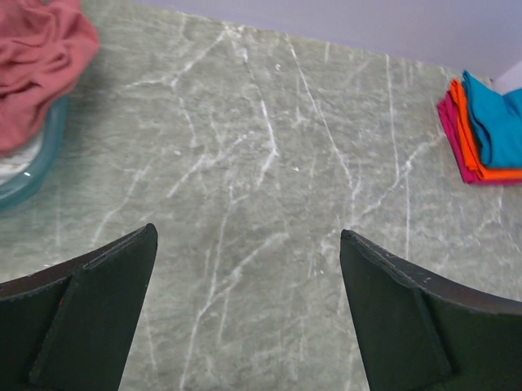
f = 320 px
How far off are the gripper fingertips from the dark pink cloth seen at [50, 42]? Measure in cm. 33 cm.
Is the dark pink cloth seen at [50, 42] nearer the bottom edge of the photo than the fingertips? No.
